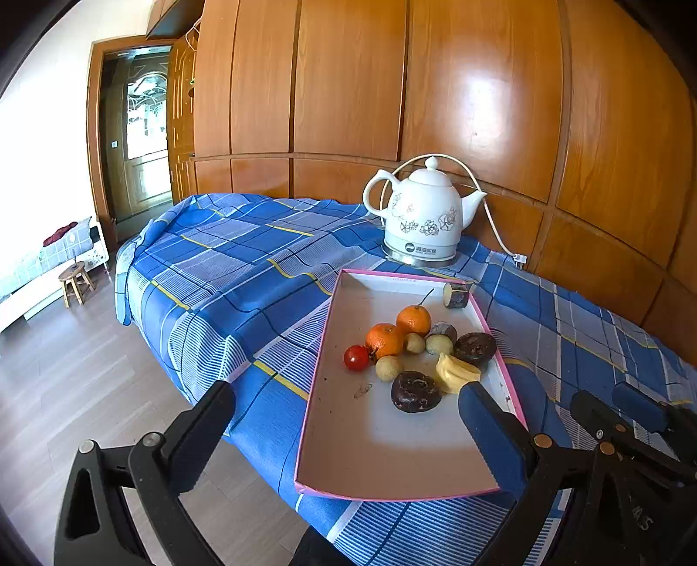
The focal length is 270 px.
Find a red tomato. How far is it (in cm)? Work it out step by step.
Position in the image: (356, 357)
Opposite edges: (343, 358), (371, 358)
Span in the image = 371 - 343 = 28 px
Real span ≈ 2.7 cm
Distance = focal length × real span / span in the image = 270 × 2.7 / 28 = 26.0 cm
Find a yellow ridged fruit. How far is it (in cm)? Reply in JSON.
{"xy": [455, 372], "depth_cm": 22.7}
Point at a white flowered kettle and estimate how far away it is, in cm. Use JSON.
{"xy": [424, 217], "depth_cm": 42.1}
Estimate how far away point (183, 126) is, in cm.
158.4
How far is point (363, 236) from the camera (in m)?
0.553
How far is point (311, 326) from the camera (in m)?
0.317
